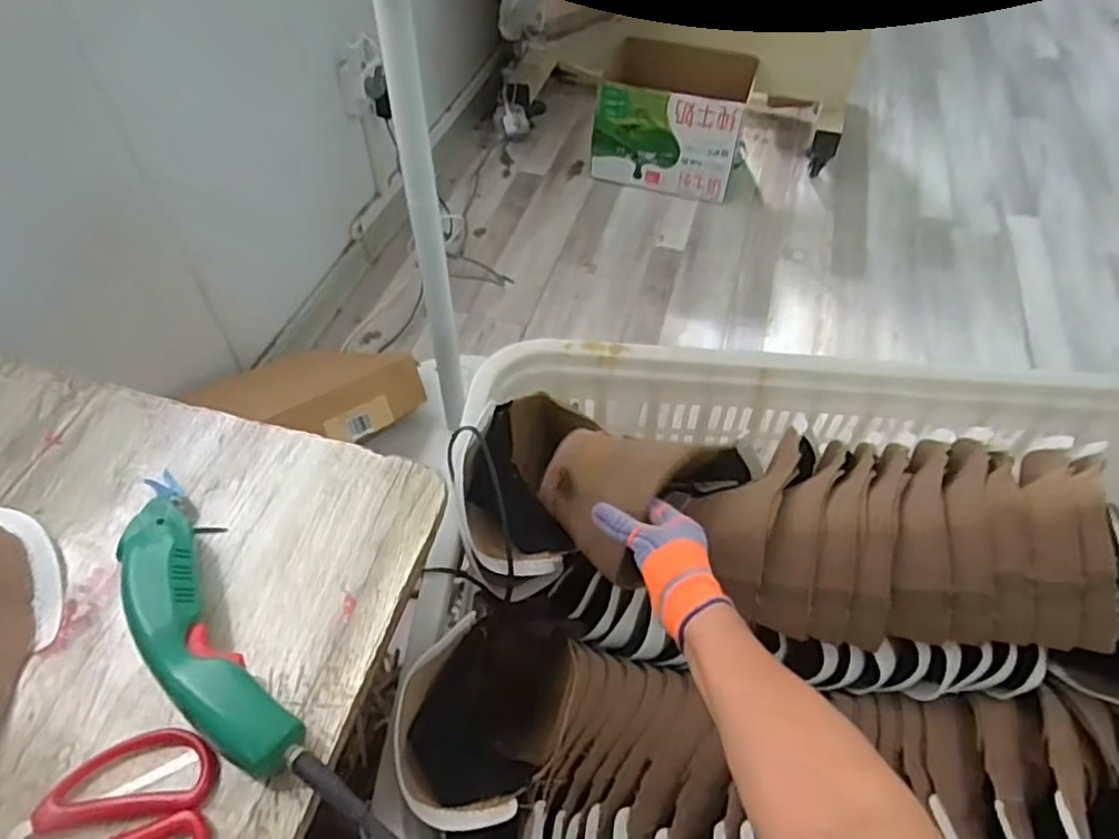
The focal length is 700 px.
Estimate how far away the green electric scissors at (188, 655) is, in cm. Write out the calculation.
Opposite edges: (149, 478), (281, 772)
Physical size across the view ≈ 21.3 cm
Apparent size = sqrt((281 - 149)^2 + (772 - 478)^2) = 322 px
Distance from the camera = focal length * physical size / apparent size = 700 * 21.3 / 322 = 46.3 cm
